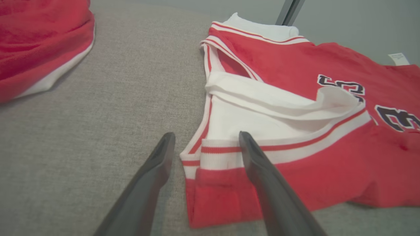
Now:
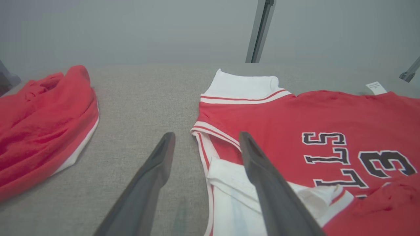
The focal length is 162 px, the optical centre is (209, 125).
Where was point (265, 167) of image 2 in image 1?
on the gripper
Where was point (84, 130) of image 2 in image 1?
[70, 52]
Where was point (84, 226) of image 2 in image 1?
[47, 169]
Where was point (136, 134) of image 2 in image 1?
[137, 69]
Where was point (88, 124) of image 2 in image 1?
[77, 46]
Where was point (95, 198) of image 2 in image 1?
[68, 135]
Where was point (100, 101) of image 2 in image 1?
[99, 28]
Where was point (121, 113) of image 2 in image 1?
[122, 44]
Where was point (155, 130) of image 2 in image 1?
[162, 69]
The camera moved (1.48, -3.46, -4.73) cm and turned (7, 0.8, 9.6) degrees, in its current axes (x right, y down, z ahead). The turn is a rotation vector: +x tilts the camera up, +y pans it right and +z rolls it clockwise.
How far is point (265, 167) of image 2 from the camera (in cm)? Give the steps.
Same point in image 1: it moves with the camera, so can't triangulate
Estimated depth ~ 7.5 cm
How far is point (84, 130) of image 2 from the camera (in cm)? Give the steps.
Same point in image 1: (70, 52)
Lens distortion: too large to triangulate
Estimated depth ~ 19.9 cm
